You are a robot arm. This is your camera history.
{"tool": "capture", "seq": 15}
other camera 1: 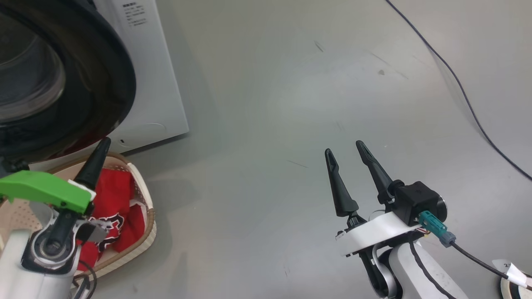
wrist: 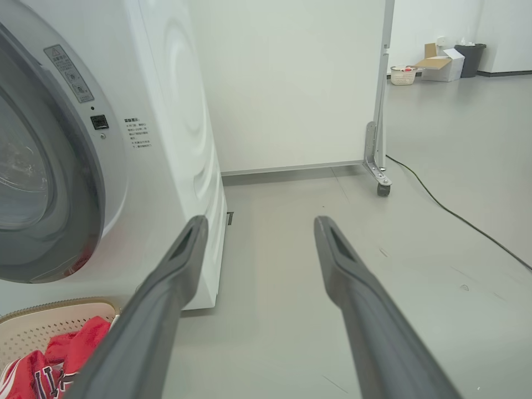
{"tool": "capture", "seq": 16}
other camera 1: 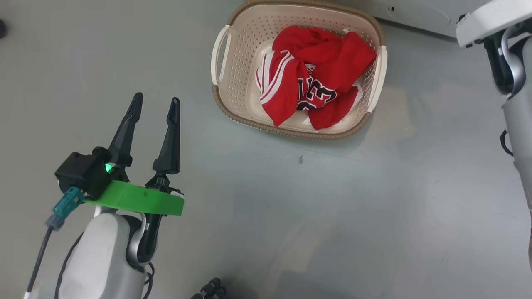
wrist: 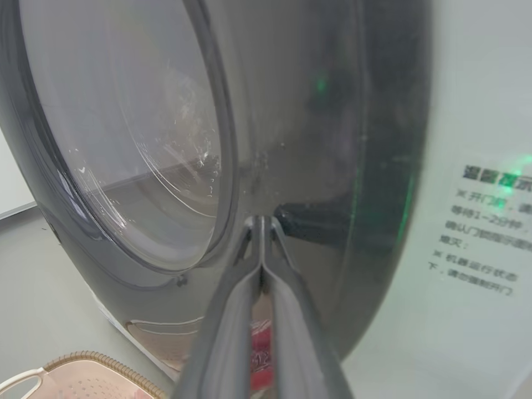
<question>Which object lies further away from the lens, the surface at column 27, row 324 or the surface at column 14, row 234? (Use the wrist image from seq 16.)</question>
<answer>The surface at column 14, row 234, I'd say.</answer>
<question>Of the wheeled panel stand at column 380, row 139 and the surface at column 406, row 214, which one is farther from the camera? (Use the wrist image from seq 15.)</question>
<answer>My answer is the wheeled panel stand at column 380, row 139.</answer>
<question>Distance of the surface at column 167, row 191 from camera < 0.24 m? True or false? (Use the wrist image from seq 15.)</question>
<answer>False.</answer>
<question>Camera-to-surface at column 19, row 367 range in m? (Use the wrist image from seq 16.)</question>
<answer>About 0.489 m.</answer>
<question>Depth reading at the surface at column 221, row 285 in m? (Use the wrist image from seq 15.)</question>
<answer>Somewhere near 0.744 m.</answer>
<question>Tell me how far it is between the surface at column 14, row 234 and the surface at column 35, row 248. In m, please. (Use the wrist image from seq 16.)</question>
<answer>It comes to 0.196 m.</answer>
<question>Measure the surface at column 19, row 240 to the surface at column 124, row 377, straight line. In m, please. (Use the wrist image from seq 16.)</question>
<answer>About 0.960 m.</answer>
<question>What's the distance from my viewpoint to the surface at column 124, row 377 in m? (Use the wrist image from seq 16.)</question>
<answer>0.333 m.</answer>
